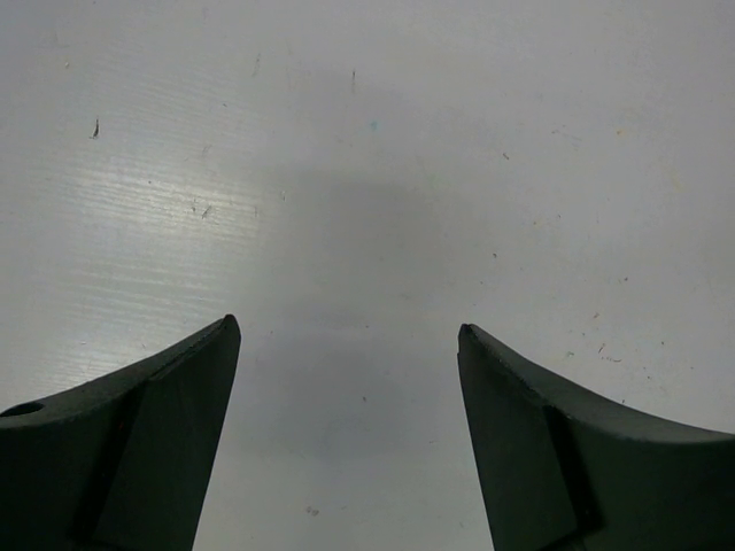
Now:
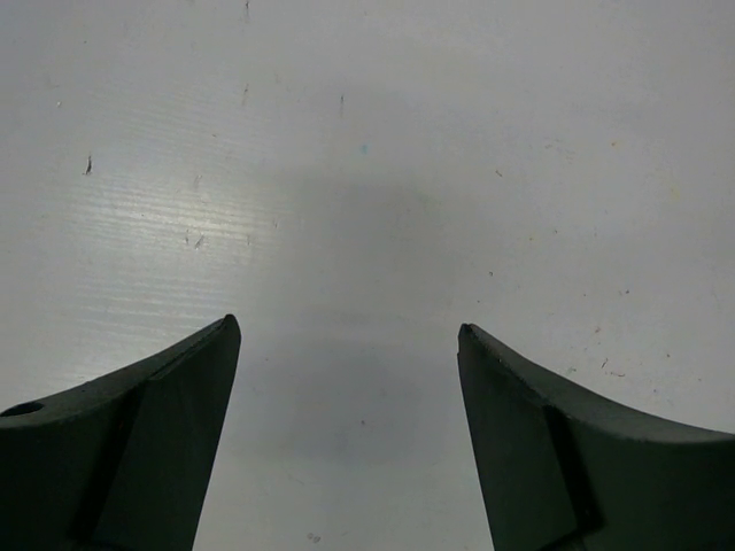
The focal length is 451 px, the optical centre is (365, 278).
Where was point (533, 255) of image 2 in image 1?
[536, 239]
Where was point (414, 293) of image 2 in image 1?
[418, 272]
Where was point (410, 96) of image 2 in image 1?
[421, 75]
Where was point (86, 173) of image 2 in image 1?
[93, 137]
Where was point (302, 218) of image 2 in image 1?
[310, 192]
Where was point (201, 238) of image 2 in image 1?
[208, 208]
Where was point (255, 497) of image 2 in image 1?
[255, 470]
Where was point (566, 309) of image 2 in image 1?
[567, 294]
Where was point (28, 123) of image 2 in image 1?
[34, 82]
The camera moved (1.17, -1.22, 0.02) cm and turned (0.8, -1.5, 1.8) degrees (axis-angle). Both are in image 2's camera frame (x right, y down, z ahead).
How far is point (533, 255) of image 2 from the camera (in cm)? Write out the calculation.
Match in image 1: (536, 239)
Lens distortion: small
Corrected for the turn = (536, 239) rotated by (-0.8, 1.5, -1.8) degrees = (548, 239)
Parallax in y = 239 - 255 = -16 px
Pixels from centre = 239 - 278 = -39 px
Depth = (focal length * move down - pixels from centre * move ahead) / parallax = (451 * (-1.22) - (-39) * 0.02) / (-16) = (-550.22 - (-0.78)) / (-16) = -549.44 / (-16) = 34.3 cm
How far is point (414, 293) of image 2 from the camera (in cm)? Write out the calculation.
Match in image 1: (418, 272)
Lens distortion: small
Corrected for the turn = (418, 272) rotated by (-0.8, 1.5, -1.8) degrees = (430, 276)
Parallax in y = 276 - 293 = -17 px
Pixels from centre = 276 - 278 = -2 px
Depth = (focal length * move down - pixels from centre * move ahead) / parallax = (451 * (-1.22) - (-2) * 0.02) / (-17) = (-550.22 - (-0.04)) / (-17) = -550.18 / (-17) = 32.4 cm
